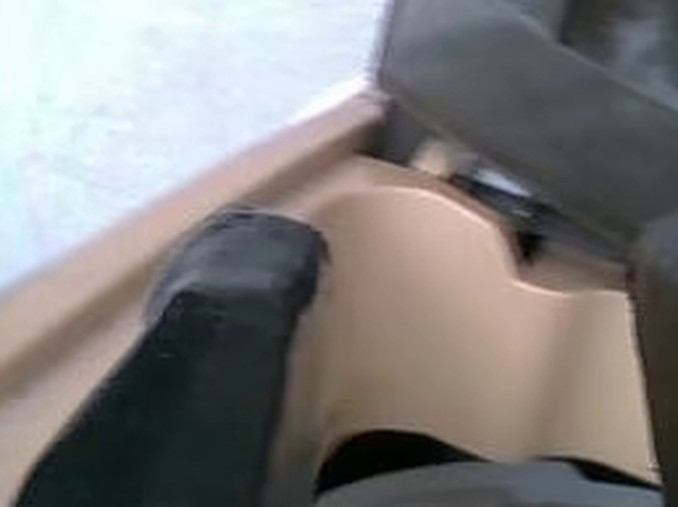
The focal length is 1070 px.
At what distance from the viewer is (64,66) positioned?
24.64 inches

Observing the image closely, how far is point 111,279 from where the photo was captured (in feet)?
0.753

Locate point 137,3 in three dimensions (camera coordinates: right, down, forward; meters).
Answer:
(-0.112, -0.141, 0.599)

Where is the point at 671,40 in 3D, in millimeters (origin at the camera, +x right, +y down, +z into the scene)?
(103, -66, 324)

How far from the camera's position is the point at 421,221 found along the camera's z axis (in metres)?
0.344

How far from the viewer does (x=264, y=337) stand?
72 mm

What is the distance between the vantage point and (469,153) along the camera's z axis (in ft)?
1.158

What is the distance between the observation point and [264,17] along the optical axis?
57.4cm

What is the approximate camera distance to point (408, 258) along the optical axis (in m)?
0.346

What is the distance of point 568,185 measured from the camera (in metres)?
0.342

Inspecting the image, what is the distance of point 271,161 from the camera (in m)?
0.330

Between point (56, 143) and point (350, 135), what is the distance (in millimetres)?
330

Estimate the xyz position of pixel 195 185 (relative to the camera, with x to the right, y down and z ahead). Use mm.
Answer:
(-40, -20, 307)
